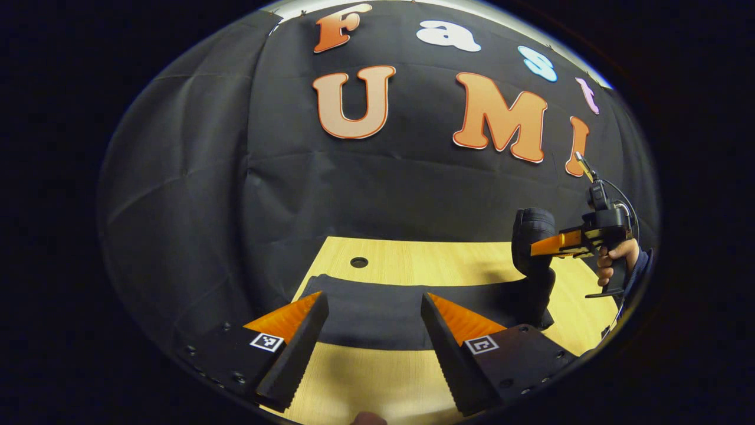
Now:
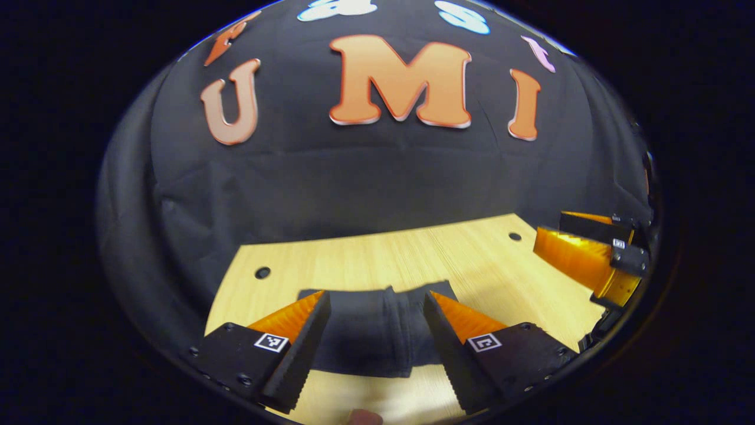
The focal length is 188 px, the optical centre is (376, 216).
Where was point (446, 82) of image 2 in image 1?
[531, 126]
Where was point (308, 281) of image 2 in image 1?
[408, 275]
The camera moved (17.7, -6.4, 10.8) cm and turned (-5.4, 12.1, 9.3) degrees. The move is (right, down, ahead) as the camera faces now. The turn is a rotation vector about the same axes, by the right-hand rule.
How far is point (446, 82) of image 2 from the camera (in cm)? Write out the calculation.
Same point in image 1: (531, 126)
Lens distortion: too large to triangulate
Depth by eye ≈ 33.7 cm
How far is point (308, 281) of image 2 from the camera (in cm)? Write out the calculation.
Same point in image 1: (408, 275)
Lens distortion: too large to triangulate
Depth by eye ≈ 44.9 cm
